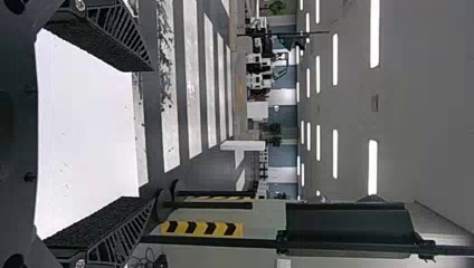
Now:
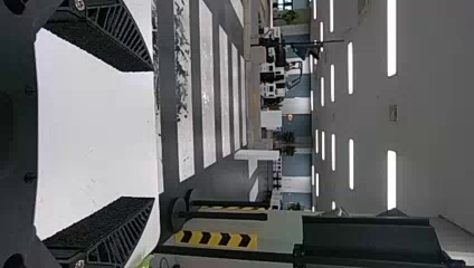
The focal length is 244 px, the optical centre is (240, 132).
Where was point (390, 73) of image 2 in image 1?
[373, 64]
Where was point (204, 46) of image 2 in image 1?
[188, 34]
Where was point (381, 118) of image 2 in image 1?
[364, 109]
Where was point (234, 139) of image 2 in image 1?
[220, 130]
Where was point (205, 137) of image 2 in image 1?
[190, 128]
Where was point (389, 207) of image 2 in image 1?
[369, 193]
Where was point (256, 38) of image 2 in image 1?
[242, 28]
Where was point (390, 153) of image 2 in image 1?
[372, 143]
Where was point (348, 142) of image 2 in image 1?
[332, 133]
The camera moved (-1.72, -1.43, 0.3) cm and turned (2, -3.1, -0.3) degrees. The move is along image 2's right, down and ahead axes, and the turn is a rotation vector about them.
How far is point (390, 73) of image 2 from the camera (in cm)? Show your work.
In image 1: (373, 64)
Lens distortion: small
With the camera's turn undone = (373, 64) rotated by (-2, 3.1, 0.3) degrees = (390, 72)
Shift in y = 72 − 73 = -1 px, too small to triangulate
Estimated depth ≈ 371.1 cm
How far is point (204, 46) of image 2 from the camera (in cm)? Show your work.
In image 1: (188, 34)
Lens distortion: small
With the camera's turn undone = (188, 34) rotated by (-2, 3.1, 0.3) degrees = (203, 44)
Shift in y = 44 − 46 = -2 px, too small to triangulate
Estimated depth ≈ 328.4 cm
